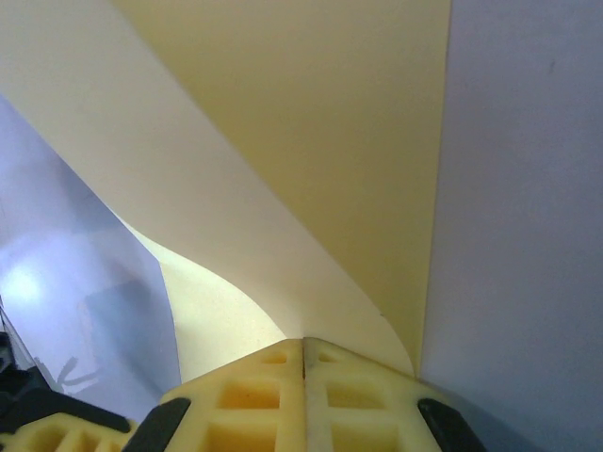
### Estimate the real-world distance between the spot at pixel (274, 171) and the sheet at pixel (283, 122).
It comes to 1.1 cm.

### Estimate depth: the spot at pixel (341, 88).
7.0 cm, roughly.

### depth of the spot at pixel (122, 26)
The depth is 11.3 cm.

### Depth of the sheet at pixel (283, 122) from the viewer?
Its depth is about 8.1 cm.

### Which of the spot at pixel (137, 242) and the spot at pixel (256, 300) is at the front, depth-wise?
Should be the spot at pixel (256, 300).

